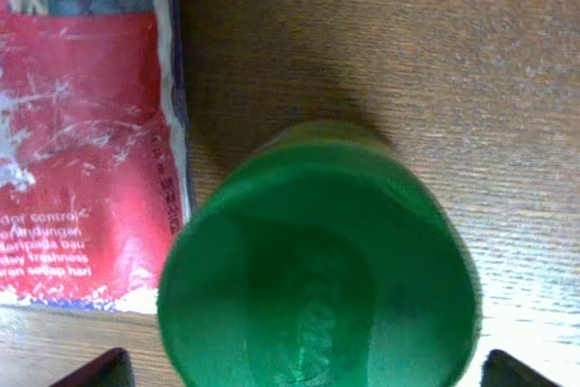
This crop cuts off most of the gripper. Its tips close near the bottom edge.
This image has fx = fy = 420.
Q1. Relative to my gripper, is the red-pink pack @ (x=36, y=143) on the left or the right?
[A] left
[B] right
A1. [A] left

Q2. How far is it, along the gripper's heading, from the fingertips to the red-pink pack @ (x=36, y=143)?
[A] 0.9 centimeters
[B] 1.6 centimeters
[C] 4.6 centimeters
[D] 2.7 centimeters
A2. [D] 2.7 centimeters

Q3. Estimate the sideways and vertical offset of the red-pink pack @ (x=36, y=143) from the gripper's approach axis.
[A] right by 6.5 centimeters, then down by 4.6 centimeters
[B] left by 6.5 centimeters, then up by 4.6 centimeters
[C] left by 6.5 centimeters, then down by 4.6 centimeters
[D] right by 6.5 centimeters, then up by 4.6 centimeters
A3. [B] left by 6.5 centimeters, then up by 4.6 centimeters

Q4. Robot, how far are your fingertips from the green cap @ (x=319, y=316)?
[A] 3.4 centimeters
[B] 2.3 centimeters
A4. [B] 2.3 centimeters

